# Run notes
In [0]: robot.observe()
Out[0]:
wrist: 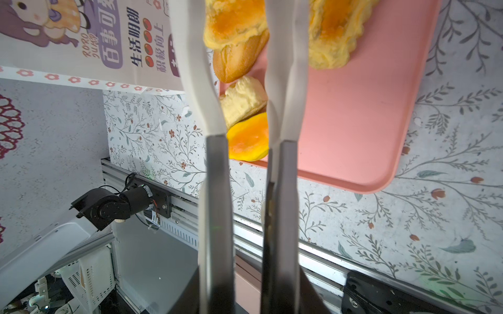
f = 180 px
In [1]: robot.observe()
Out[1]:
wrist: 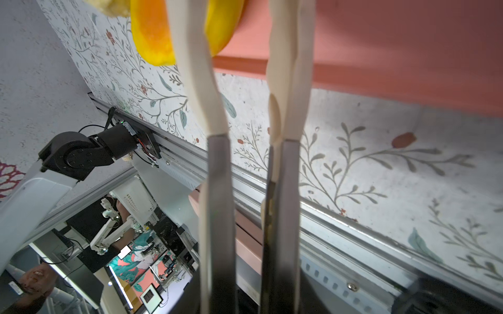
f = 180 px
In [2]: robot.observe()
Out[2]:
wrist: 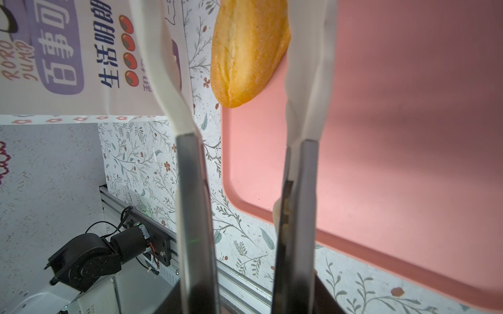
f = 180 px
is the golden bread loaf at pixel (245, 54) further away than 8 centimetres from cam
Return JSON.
{"answer": true}
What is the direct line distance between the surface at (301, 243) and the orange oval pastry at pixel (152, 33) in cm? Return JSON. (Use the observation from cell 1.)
{"answer_cm": 22.8}
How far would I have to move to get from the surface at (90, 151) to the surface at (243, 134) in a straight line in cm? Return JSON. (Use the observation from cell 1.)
{"answer_cm": 33.5}
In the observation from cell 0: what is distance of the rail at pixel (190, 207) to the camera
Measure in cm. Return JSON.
{"answer_cm": 42.5}
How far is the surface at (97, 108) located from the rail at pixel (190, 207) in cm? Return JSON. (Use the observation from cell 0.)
{"answer_cm": 53.1}
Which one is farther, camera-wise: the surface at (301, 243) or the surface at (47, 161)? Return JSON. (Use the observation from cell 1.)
{"answer": "surface at (47, 161)"}
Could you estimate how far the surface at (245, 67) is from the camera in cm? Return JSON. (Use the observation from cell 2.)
{"answer_cm": 16.1}
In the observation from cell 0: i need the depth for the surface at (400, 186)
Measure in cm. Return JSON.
{"answer_cm": 21.2}
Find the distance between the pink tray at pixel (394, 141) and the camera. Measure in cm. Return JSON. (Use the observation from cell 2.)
{"answer_cm": 14.1}
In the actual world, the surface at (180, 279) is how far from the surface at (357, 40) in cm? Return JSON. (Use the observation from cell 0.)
{"answer_cm": 63.2}
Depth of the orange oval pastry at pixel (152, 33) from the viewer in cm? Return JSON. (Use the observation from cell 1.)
{"answer_cm": 10.7}
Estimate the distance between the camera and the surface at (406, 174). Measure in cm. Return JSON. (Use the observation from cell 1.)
{"answer_cm": 10.1}
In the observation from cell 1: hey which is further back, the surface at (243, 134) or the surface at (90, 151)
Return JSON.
{"answer": "surface at (90, 151)"}
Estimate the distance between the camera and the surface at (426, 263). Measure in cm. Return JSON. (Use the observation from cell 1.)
{"answer_cm": 12.2}
